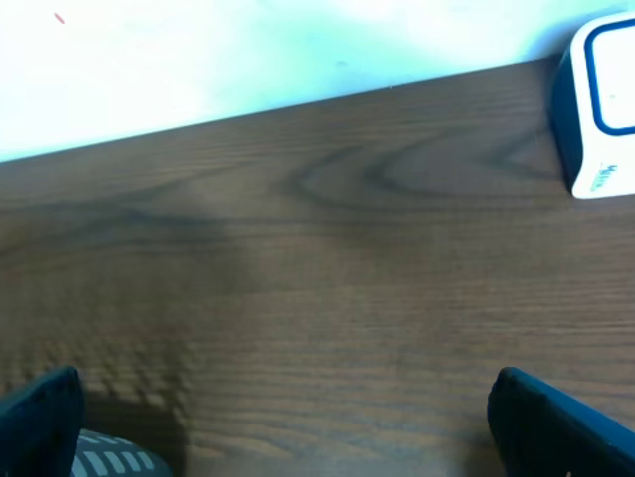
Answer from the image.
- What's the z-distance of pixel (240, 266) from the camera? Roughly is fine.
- Somewhere near 42 centimetres.
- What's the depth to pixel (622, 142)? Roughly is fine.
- It's 33 centimetres away.
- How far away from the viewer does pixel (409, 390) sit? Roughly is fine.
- Close to 36 centimetres.
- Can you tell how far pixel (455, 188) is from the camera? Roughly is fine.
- It's 41 centimetres away.
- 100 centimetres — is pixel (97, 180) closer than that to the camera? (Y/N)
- Y
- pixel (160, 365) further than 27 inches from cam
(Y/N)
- N
